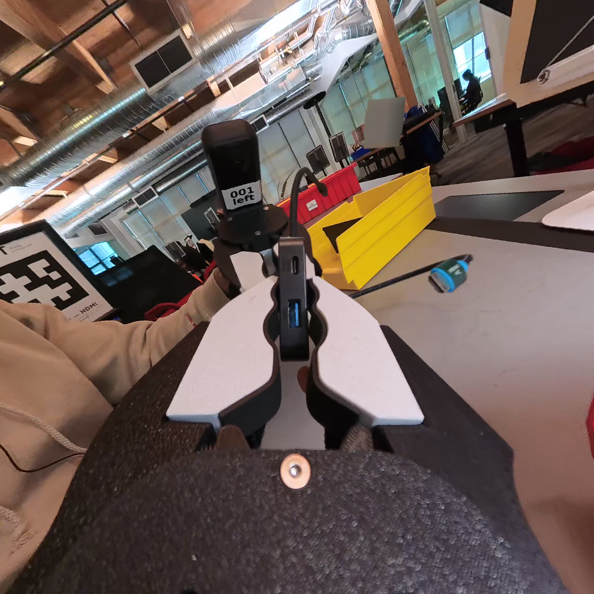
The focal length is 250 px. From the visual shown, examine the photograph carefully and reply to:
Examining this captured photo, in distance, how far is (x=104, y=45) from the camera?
9.965 ft

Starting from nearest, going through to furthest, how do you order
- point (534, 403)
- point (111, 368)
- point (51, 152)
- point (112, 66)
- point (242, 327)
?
point (242, 327)
point (534, 403)
point (111, 368)
point (51, 152)
point (112, 66)

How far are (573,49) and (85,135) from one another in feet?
14.194

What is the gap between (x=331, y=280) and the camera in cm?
45.1

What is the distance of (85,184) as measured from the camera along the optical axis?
15.914 feet

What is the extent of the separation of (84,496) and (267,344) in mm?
53

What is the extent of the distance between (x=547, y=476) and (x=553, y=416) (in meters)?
0.040

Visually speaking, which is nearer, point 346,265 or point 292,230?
point 292,230

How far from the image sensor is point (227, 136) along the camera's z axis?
19.6 centimetres

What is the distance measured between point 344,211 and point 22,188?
14.924ft

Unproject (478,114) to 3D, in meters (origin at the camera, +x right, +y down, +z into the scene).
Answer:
(1.209, -1.217, 1.663)

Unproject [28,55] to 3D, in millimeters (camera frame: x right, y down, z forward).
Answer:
(-2813, -2528, 2612)

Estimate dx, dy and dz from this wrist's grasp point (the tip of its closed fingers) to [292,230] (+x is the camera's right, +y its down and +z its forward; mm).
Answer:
(-3, -47, 63)

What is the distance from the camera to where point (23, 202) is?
11.883 feet

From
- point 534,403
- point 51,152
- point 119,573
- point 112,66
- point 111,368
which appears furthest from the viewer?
point 112,66

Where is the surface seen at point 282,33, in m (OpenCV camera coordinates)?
(-0.220, -4.111, 3.889)

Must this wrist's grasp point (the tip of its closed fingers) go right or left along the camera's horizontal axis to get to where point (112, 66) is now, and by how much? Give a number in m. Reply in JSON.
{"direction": "left", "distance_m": 2.420}

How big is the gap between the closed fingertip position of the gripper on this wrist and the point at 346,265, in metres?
0.271

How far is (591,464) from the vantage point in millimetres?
134

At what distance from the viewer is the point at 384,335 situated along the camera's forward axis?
3.54 inches

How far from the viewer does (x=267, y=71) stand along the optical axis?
15.738ft

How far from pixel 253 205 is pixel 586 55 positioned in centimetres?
32.9

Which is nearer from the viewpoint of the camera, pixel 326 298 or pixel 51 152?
pixel 326 298

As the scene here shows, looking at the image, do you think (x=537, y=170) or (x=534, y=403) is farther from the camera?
(x=537, y=170)

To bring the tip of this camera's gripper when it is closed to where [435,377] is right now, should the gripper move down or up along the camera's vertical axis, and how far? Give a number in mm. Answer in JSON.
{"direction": "down", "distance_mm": 32}

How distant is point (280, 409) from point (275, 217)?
21.3 cm

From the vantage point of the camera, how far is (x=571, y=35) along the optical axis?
241mm
